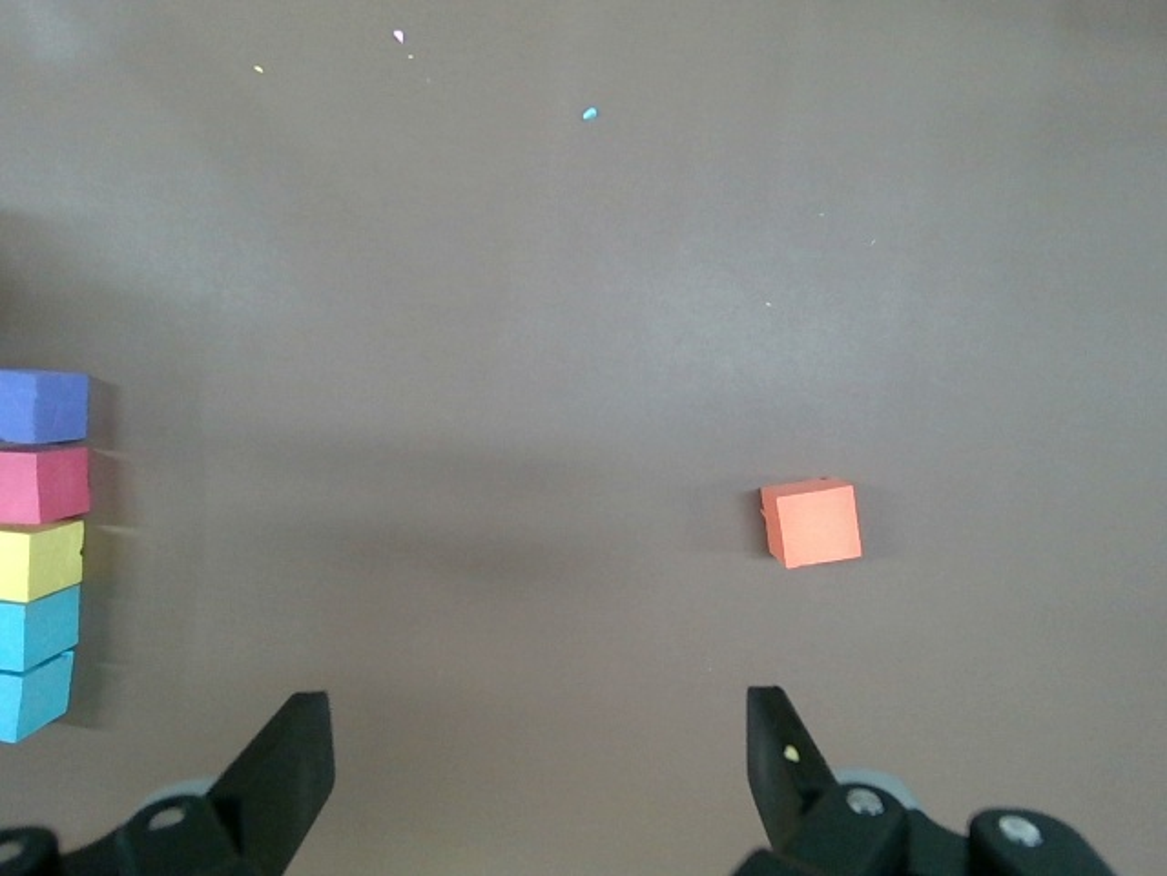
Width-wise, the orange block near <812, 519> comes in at 0.070 m.
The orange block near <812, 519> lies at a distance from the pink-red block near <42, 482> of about 0.640 m.
